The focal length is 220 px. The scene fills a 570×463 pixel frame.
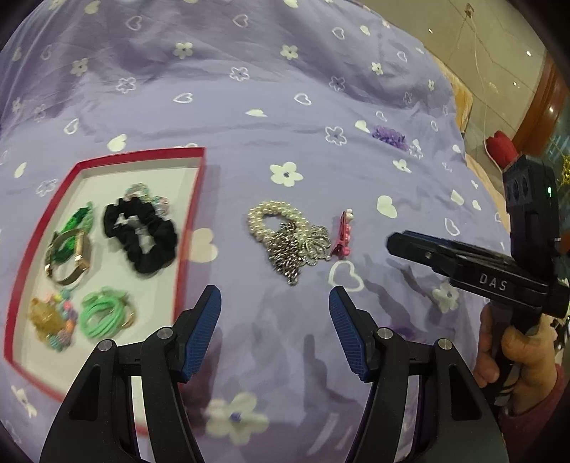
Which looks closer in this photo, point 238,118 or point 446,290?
point 446,290

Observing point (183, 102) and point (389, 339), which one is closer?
point (389, 339)

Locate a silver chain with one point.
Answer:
(288, 256)

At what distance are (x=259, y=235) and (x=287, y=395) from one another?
14.0 centimetres

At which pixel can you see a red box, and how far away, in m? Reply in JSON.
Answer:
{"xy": [142, 156], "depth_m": 0.236}

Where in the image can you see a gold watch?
[67, 256]

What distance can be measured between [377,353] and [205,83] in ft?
1.580

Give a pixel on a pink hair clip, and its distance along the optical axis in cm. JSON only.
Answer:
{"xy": [342, 233], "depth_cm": 21.8}

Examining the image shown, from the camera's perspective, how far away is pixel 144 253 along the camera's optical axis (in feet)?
0.575

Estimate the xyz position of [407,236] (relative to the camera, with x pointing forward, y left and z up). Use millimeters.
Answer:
(150, -103, -2)

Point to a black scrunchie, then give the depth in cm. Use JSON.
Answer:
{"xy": [140, 234], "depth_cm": 18.3}

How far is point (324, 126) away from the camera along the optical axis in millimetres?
340

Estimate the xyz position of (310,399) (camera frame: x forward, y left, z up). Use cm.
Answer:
(12.0, -2.5, -11.5)

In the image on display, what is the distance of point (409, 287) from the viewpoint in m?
0.197

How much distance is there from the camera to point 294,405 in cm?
11.5

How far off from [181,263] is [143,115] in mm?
311

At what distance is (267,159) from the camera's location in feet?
0.926

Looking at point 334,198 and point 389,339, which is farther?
point 334,198

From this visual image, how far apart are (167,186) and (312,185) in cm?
17.7

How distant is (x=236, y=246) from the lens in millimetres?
200

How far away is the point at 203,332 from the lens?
8.6 cm

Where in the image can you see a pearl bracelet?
(274, 220)

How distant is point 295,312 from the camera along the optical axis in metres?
0.170
